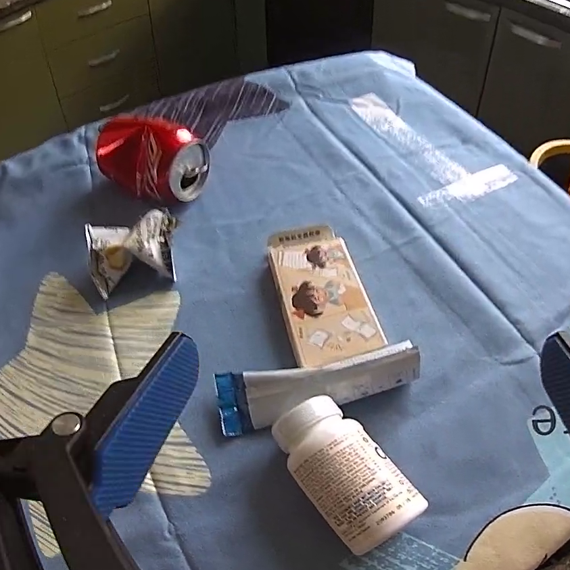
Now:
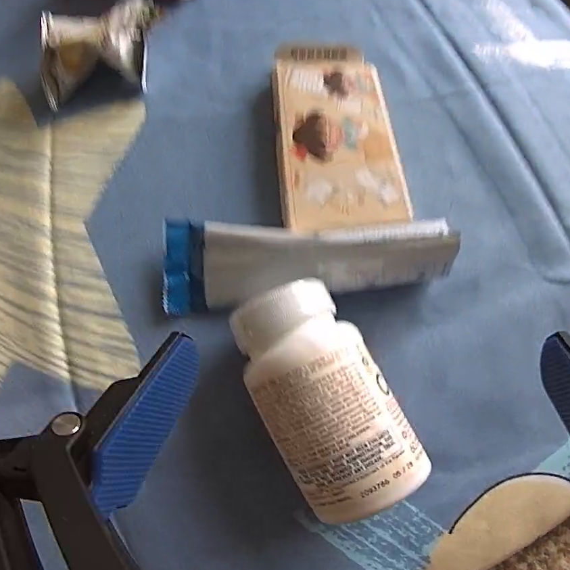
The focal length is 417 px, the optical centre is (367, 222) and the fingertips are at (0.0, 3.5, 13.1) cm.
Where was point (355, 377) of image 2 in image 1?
[360, 449]
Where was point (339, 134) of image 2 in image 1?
[324, 294]
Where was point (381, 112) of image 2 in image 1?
[352, 272]
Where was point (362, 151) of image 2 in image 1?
[343, 304]
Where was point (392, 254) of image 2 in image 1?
[374, 370]
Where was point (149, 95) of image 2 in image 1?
[179, 284]
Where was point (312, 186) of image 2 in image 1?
[312, 336]
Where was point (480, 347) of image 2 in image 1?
[458, 423]
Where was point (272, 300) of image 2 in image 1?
[296, 410]
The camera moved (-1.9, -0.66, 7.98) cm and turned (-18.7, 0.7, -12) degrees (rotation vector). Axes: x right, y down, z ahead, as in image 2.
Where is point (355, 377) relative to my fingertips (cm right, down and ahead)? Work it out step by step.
Same point in image 1: (360, 449)
Lens distortion: too large to triangulate
Depth ≈ 12.8 cm
Right of the camera ≈ -0.4 cm
Down from the camera ≈ 5.0 cm
From the fingertips = (right, down, depth) − fingertips = (-0.4, 5.0, 12.8) − (0.0, 3.5, 13.1) = (-0.4, 1.5, -0.3) cm
If I closed now, would that point be between the fingertips? maybe
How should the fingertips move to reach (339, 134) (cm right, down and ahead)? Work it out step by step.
Same point in image 1: (324, 294)
Lens distortion: too large to triangulate
Depth ≈ 20.2 cm
Right of the camera = (x − centre x) × depth / focal length = (339 − 367) × 20.2 / 417 = -1.4 cm
Down from the camera = (y − centre y) × depth / focal length = (134 − 222) × 20.2 / 417 = -4.3 cm
From the fingertips = (right, down, depth) − fingertips = (-1.4, -4.3, 20.2) − (0.0, 3.5, 13.1) = (-1.4, -7.8, 7.1) cm
If I closed now, would that point be between the fingertips? no
